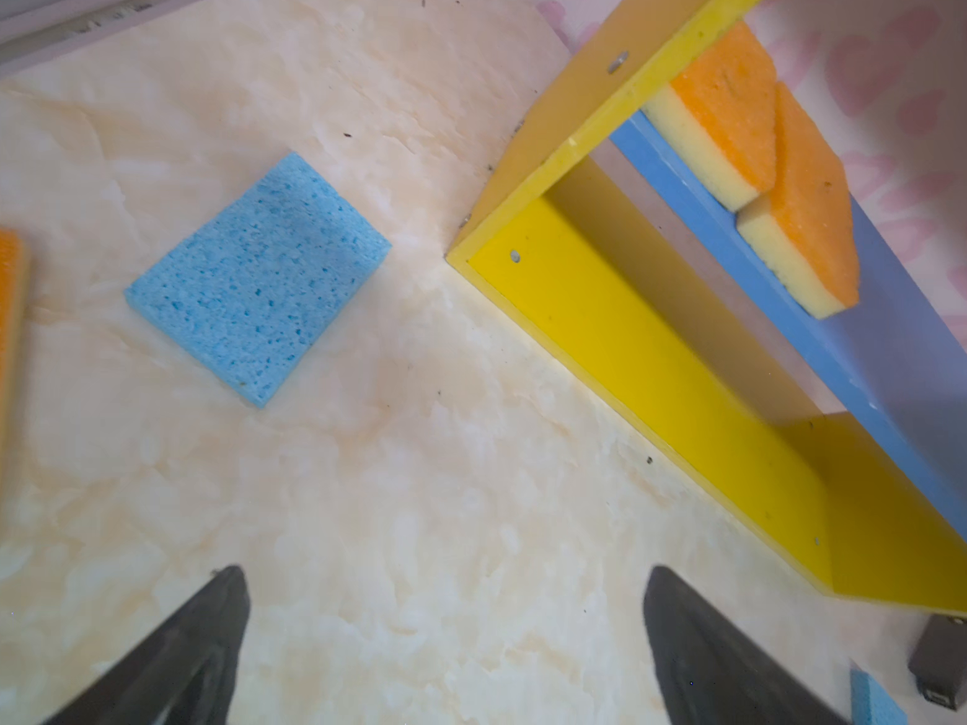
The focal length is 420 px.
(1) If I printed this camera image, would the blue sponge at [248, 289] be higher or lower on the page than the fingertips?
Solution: higher
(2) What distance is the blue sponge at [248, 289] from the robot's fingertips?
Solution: 6.7 inches
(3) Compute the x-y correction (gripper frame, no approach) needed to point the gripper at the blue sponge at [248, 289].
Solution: 3.7 inches to the left, 0.8 inches up
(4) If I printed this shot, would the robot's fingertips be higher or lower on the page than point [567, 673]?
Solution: higher
